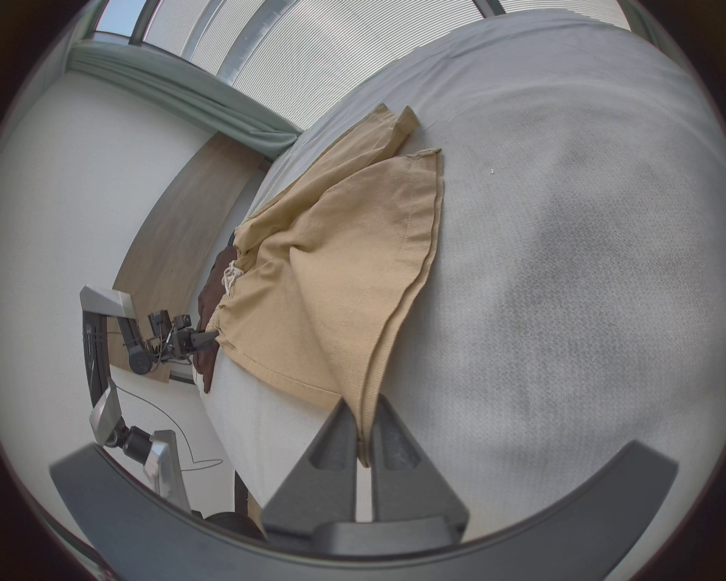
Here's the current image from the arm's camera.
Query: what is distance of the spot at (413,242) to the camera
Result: around 4.8 inches
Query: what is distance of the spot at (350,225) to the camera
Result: around 6.5 inches
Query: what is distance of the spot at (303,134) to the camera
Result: around 37.1 inches
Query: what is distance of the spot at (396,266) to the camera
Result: around 4.8 inches
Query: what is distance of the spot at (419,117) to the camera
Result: around 7.4 inches
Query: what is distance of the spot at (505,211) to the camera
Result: around 3.7 inches
